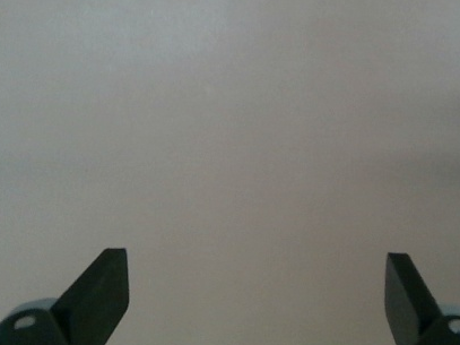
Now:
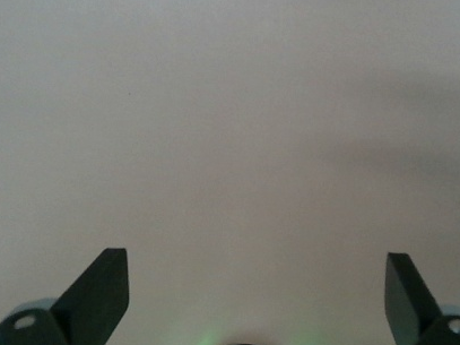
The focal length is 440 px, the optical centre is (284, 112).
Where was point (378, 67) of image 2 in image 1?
[319, 118]
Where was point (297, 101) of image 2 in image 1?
[246, 159]
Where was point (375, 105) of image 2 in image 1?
[323, 156]
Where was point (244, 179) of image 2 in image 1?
[205, 241]
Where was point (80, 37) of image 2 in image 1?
[35, 121]
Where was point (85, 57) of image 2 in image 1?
[41, 138]
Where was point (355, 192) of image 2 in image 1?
[315, 244]
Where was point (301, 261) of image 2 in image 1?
[271, 320]
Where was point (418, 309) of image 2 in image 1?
on the gripper
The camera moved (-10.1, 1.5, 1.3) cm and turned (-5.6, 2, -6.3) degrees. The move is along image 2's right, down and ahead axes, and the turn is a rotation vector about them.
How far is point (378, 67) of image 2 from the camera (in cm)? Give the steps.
Same point in image 1: (319, 118)
Lens distortion: small
With the camera's turn undone = (319, 118) rotated by (5.6, -2, 6.3) degrees = (305, 78)
Disparity in x = 305 - 378 = -73 px
Pixels from centre = 305 - 284 = 21 px
Depth = (focal length * move right - pixels from centre * move ahead) / disparity = (440 * (-10.1) - 21 * 1.3) / (-73) = (-4444 - 27.3) / (-73) = -4471.3 / (-73) = 61.3 cm
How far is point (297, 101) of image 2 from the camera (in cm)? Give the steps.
Same point in image 1: (246, 159)
Lens distortion: small
With the camera's turn undone = (246, 159) rotated by (5.6, -2, 6.3) degrees = (228, 111)
Disparity in x = 228 - 297 = -69 px
Pixels from centre = 228 - 284 = -56 px
Depth = (focal length * move right - pixels from centre * move ahead) / disparity = (440 * (-10.1) - (-56) * 1.3) / (-69) = (-4444 - (-72.8)) / (-69) = -4371.2 / (-69) = 63.4 cm
